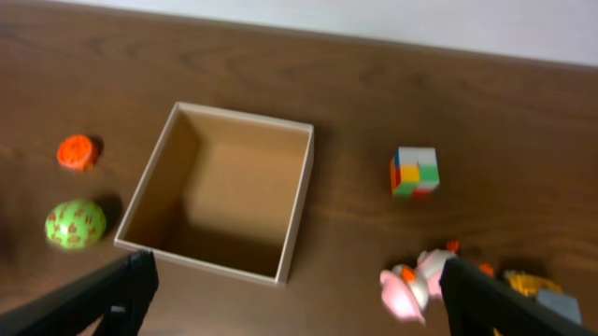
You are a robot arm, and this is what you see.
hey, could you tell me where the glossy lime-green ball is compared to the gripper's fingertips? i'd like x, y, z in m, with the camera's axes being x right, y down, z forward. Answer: (-0.277, 0.033, 0.283)
